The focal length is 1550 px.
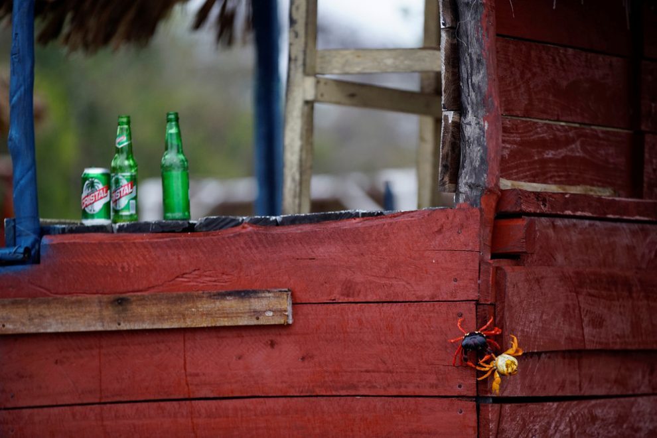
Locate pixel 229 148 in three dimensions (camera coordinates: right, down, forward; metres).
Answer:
(-2.70, -1.92, 42.06)

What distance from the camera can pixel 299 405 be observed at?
16.2 feet

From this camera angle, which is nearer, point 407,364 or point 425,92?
point 407,364

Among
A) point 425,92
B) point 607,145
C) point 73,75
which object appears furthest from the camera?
point 73,75

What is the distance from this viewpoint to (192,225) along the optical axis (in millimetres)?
5137

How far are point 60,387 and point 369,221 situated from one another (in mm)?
1180

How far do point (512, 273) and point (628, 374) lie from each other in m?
0.84

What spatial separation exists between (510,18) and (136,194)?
4.79ft

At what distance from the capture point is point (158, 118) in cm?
3809

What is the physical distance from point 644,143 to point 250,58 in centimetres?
4007

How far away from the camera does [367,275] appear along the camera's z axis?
4910 millimetres

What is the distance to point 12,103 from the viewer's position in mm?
5336

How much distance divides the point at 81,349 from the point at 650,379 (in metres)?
2.01

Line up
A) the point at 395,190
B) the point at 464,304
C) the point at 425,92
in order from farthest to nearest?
the point at 395,190, the point at 425,92, the point at 464,304

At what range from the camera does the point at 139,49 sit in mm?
9469

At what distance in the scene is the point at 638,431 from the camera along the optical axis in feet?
17.8

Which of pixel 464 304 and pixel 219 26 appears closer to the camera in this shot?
pixel 464 304

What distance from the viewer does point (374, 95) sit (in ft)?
25.9

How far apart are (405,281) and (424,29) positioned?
11.0ft

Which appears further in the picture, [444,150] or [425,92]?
[425,92]

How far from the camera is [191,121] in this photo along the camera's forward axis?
139 ft

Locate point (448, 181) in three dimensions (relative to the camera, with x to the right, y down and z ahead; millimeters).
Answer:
(393, -123, 5070)

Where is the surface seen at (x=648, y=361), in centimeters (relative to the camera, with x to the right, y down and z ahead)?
(114, 51, 552)
